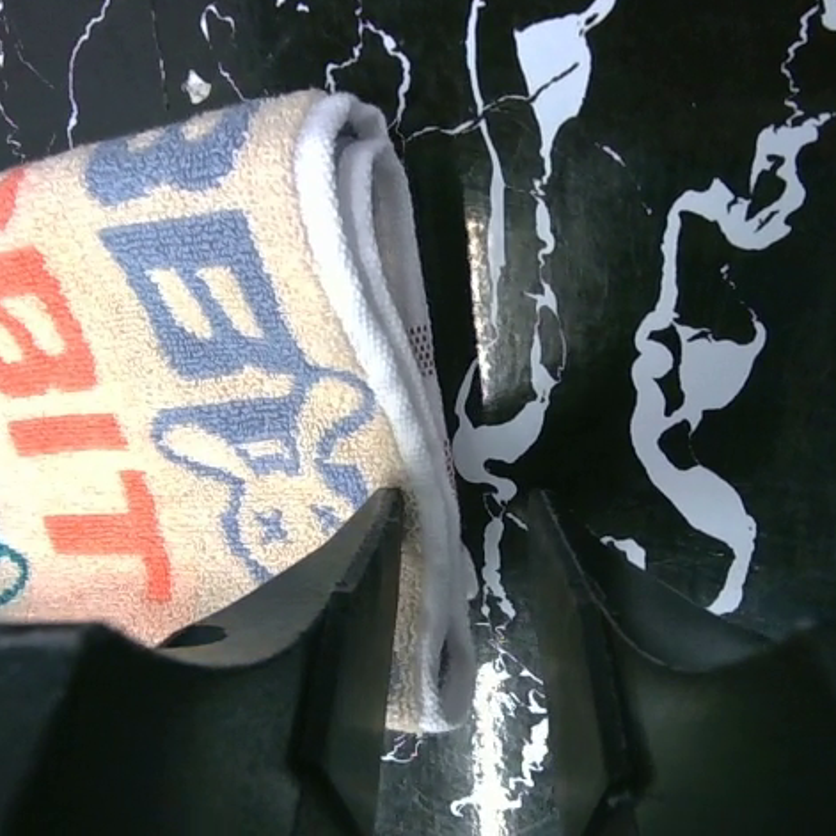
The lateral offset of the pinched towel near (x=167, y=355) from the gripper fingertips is 6.4 cm left.
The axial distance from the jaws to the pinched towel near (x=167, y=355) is 2.5 cm.
